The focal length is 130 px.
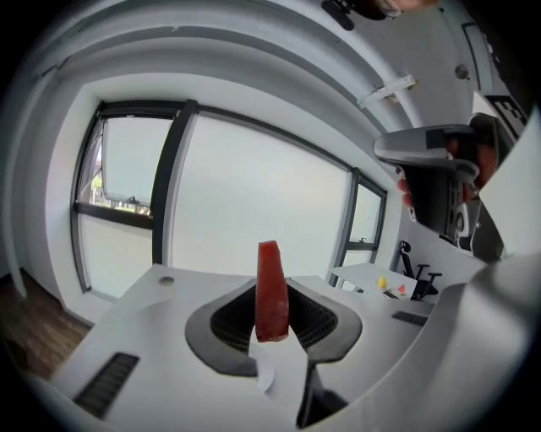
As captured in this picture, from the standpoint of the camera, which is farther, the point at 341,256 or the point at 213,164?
the point at 341,256

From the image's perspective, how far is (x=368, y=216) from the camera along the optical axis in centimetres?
145.3

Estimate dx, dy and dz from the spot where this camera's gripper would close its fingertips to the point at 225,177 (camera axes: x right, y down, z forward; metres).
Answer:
(-0.324, -0.331, 0.731)

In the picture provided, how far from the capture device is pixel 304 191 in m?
1.090

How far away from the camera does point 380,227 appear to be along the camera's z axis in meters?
1.546

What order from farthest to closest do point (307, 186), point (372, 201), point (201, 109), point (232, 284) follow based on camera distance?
point (372, 201) → point (307, 186) → point (201, 109) → point (232, 284)

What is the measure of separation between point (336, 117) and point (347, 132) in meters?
0.149

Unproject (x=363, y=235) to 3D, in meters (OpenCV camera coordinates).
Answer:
(1.218, 0.246, 1.461)

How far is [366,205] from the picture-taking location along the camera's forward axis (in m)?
1.408

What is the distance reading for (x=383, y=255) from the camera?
4.781 ft

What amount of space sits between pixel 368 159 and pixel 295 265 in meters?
1.223

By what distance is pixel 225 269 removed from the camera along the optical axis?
918 mm

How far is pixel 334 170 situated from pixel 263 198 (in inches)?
32.69

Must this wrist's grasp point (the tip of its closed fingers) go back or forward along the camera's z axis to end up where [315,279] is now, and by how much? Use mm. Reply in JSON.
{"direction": "forward", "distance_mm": 583}

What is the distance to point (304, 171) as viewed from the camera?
3.508 ft

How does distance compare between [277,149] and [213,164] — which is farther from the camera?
[277,149]

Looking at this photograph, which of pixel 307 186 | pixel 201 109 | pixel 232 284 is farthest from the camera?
pixel 307 186

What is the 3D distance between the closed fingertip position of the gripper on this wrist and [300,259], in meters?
1.149

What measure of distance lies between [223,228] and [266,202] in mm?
375

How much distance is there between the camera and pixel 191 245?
808 mm

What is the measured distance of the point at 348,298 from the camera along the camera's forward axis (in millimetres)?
520

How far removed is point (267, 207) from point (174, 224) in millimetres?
683

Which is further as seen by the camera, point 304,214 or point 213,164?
point 304,214

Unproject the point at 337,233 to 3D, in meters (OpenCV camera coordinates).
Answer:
(0.744, 0.179, 1.317)

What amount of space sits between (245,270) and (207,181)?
2.408ft

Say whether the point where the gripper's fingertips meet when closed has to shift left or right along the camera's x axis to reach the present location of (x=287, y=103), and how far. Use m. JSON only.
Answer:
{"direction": "right", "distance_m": 0.093}

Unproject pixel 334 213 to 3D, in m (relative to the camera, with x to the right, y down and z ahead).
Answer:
(0.668, -0.044, 1.257)
